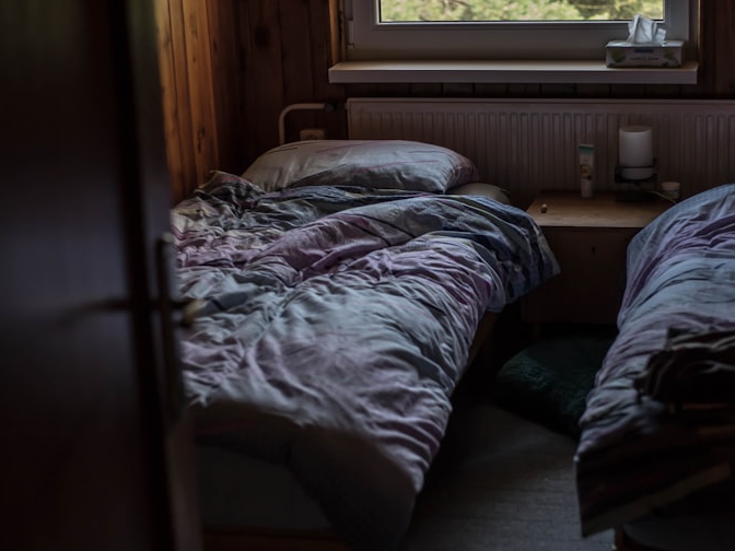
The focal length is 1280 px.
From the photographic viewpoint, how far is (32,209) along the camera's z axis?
1226 mm

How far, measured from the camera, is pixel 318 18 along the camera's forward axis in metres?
4.33

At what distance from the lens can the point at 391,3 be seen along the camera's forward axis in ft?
14.3

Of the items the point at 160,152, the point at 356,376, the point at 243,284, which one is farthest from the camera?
the point at 243,284

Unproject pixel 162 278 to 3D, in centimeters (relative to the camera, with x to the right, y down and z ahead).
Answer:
(-22, 0, 140)

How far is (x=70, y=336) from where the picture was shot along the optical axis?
129cm

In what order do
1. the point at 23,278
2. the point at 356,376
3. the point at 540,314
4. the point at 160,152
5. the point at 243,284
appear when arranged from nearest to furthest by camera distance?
the point at 23,278 < the point at 160,152 < the point at 356,376 < the point at 243,284 < the point at 540,314

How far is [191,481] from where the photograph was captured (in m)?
1.55

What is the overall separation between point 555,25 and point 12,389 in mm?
3281

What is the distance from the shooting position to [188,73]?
4.07 meters

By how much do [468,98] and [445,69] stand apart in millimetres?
139

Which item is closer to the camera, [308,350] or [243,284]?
[308,350]

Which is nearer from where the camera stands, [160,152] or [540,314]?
[160,152]

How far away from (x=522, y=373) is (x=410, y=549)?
869 mm

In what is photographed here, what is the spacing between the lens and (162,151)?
4.79ft

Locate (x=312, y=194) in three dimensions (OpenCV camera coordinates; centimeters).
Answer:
(-16, -24, 380)

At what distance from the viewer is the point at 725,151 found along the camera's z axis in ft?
13.2

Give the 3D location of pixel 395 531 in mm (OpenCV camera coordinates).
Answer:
(48, 441, 2207)

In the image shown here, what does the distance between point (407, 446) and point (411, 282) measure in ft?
2.61

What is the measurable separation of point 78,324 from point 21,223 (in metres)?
0.14

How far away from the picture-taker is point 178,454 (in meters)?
1.50

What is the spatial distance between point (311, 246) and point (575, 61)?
1.38 metres

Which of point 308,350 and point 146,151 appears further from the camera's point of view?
point 308,350
